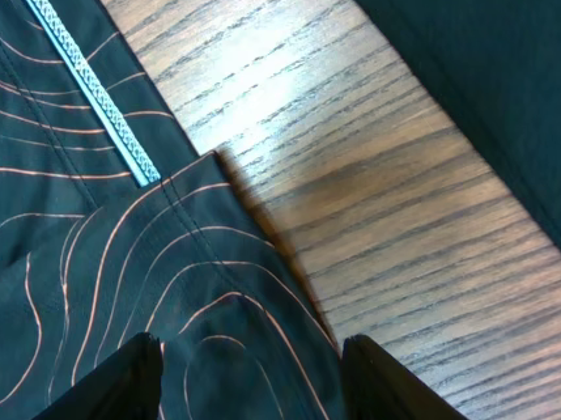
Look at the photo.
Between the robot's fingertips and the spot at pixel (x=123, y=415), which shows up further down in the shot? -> The spot at pixel (x=123, y=415).
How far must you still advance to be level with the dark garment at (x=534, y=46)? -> ~0.056 m.
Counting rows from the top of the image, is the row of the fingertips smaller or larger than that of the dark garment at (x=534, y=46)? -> Larger.
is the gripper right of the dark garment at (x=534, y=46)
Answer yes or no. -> No.
